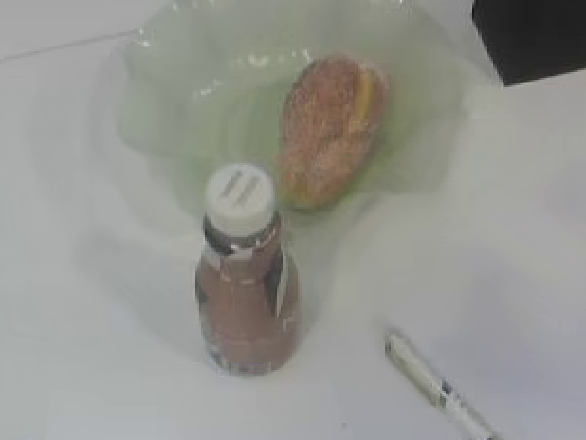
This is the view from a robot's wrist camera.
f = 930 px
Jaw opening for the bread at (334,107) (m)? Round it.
0.06 meters
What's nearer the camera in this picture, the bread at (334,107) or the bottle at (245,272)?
the bottle
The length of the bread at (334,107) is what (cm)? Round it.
10 centimeters
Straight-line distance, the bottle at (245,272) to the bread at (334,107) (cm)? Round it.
16 centimeters
